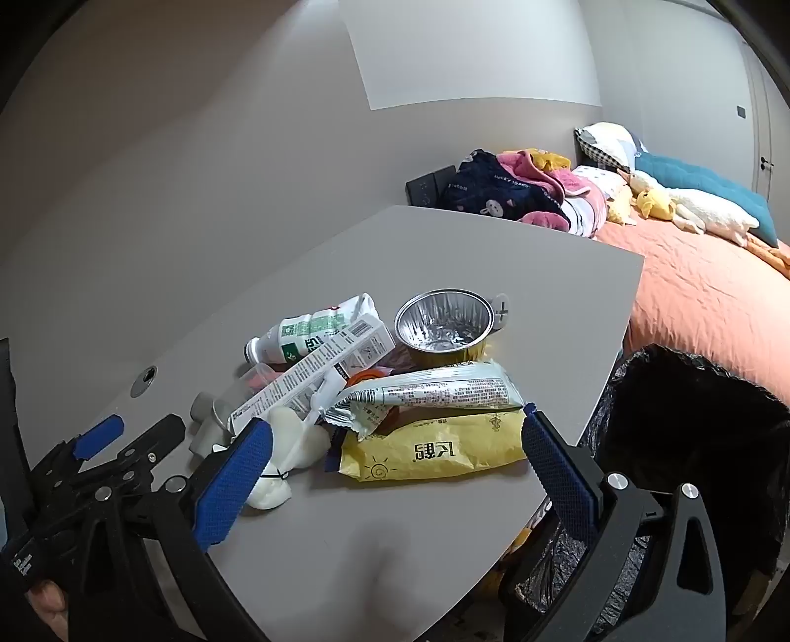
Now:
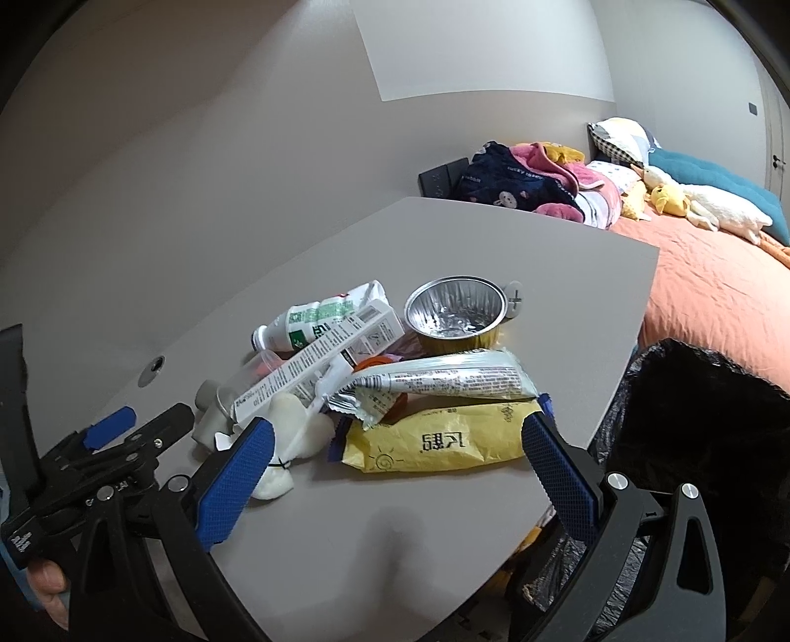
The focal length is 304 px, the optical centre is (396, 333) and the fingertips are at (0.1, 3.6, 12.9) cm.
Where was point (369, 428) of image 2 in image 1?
[363, 439]
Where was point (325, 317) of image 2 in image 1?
[317, 330]
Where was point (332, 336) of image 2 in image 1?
[325, 350]
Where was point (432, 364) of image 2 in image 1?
[422, 378]
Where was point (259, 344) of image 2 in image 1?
[253, 356]
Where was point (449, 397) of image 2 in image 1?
[439, 408]
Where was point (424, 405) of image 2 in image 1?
[415, 417]
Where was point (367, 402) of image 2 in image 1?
[361, 415]
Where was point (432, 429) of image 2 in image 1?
[424, 440]
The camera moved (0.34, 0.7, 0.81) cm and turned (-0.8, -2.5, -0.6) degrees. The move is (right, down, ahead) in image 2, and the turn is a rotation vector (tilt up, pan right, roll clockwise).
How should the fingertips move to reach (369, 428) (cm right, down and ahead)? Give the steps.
Match in image 1: (363, 439)
Lens distortion: small
Without the rotation = (363, 439) rotated by (0.8, 2.5, 0.6) degrees = (375, 434)
Disparity in x = 375 - 369 = 6 px, too small to triangulate
Depth ≈ 18.4 cm
Right of the camera ≈ -1.7 cm
Down from the camera ≈ 5.9 cm
From the fingertips = (right, down, depth) - fingertips = (-1.7, 5.9, 18.4) - (0.1, 3.6, 12.9) = (-1.8, 2.3, 5.5) cm
Between the fingers? no
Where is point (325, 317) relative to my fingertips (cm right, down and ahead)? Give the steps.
Match in image 1: (317, 330)
Lens distortion: small
Without the rotation = (317, 330) rotated by (0.8, 2.5, 0.6) degrees = (331, 325)
Disparity in y = 325 - 317 = 8 px, too small to triangulate
Depth ≈ 26.4 cm
Right of the camera = (x - centre x) · depth / focal length = (325 - 396) · 26.4 / 304 = -6.2 cm
Down from the camera = (y - centre y) · depth / focal length = (317 - 333) · 26.4 / 304 = -1.4 cm
From the fingertips = (right, down, depth) - fingertips = (-6.2, -1.4, 26.4) - (0.1, 3.6, 12.9) = (-6.3, -5.0, 13.5) cm
Between the fingers? no
